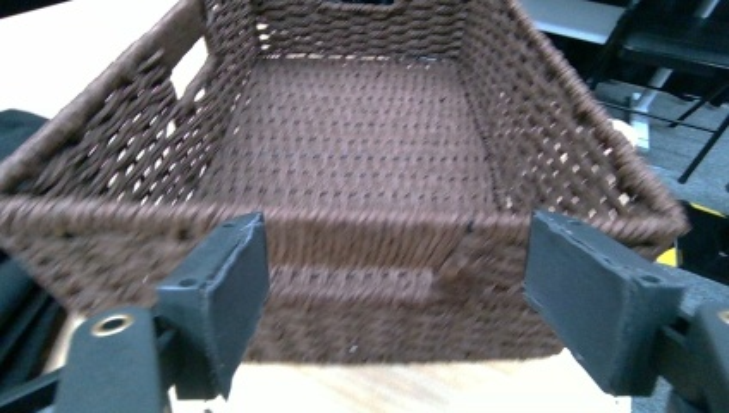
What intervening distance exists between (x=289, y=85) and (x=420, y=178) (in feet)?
0.65

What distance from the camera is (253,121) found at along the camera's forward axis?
1.216 ft

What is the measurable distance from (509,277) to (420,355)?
81 millimetres

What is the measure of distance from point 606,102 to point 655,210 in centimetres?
189.2

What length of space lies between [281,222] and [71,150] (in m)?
0.12

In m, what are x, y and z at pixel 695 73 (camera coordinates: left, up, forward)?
(-1.044, 0.418, 1.169)

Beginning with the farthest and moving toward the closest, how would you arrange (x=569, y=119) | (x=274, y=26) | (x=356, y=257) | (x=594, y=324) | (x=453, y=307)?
1. (x=274, y=26)
2. (x=569, y=119)
3. (x=453, y=307)
4. (x=356, y=257)
5. (x=594, y=324)

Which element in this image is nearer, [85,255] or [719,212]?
[85,255]

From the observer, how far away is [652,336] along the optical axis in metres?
0.07

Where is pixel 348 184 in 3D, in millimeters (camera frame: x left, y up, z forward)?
(13, 18, 318)

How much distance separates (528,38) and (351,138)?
170mm

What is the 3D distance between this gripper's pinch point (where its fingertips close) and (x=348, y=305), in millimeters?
74

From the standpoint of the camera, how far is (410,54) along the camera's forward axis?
475 millimetres

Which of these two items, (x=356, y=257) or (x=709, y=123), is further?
(x=709, y=123)

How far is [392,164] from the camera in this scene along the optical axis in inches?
13.35

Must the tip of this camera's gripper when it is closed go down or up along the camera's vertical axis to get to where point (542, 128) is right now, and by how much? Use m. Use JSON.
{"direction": "up", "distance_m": 0.059}

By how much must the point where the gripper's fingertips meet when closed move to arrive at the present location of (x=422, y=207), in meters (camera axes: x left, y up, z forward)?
(-0.039, 0.006, 0.193)

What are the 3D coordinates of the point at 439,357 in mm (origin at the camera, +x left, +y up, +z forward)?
(-43, -87, 214)

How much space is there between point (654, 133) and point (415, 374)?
182.6 centimetres

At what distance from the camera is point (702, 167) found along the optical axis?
55.22 inches

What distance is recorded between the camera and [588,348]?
7.6cm

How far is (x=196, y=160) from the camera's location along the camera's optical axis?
298mm

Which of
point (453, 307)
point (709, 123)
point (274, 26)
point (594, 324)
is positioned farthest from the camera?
point (709, 123)

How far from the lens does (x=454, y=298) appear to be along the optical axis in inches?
6.70

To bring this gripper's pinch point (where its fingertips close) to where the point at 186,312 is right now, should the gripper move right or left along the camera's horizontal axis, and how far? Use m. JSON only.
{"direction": "left", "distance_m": 0.039}

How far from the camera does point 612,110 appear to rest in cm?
166.0

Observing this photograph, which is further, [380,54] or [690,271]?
[690,271]
